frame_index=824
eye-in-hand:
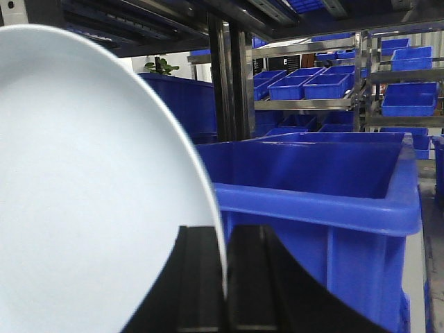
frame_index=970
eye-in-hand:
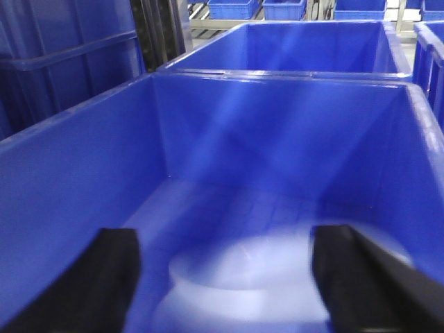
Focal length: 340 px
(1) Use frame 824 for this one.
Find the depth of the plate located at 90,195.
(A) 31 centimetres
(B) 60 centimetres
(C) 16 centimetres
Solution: C
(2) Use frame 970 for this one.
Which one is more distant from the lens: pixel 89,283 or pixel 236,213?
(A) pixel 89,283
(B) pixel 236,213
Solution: B
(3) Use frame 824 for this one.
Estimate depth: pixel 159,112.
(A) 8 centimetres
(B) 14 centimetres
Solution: B
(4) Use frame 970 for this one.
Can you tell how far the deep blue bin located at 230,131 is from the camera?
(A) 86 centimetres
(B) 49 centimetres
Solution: B
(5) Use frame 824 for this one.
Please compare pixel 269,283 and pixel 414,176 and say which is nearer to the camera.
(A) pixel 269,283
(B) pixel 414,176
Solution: A
